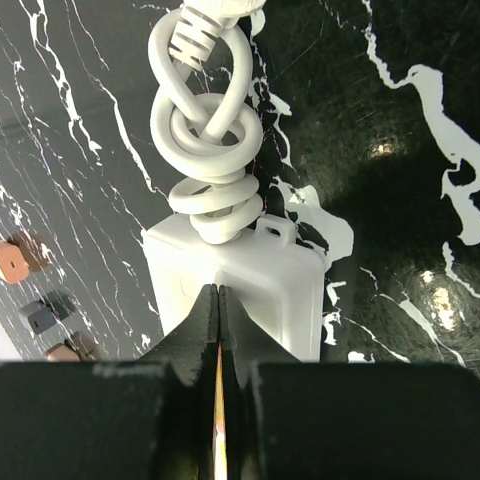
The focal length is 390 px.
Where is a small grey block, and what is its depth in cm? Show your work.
Position in the image: (36, 317)
Edges: (30, 303), (44, 331)
Size in the image = √((44 - 30)² + (331 - 303)²) = 31 px
Real size ≈ 3.9 cm
Depth = focal length · real size / size in the image = 390 · 3.9 / 31 = 49.1 cm
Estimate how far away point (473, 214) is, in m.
0.108
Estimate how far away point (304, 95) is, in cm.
12.6
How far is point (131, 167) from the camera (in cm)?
21.4
